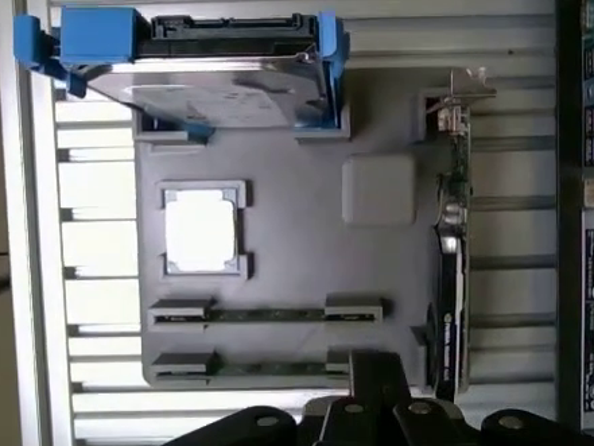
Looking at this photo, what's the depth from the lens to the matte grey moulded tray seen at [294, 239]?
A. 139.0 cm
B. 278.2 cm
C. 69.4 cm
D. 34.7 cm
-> D.
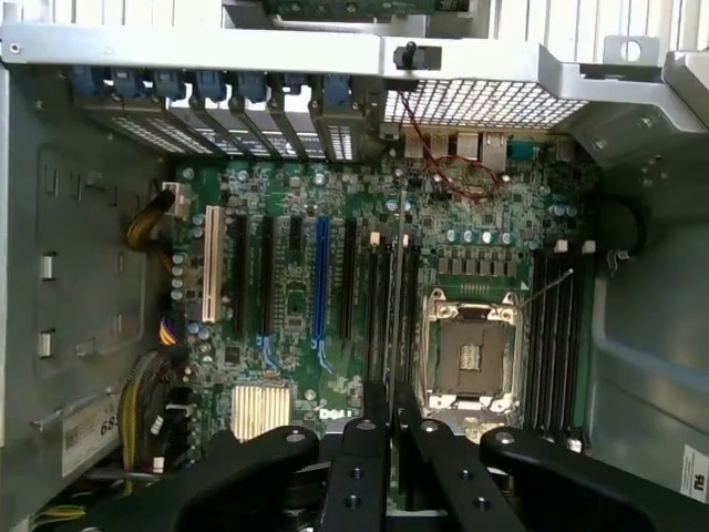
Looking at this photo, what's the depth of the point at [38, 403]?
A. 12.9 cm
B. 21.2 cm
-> B.
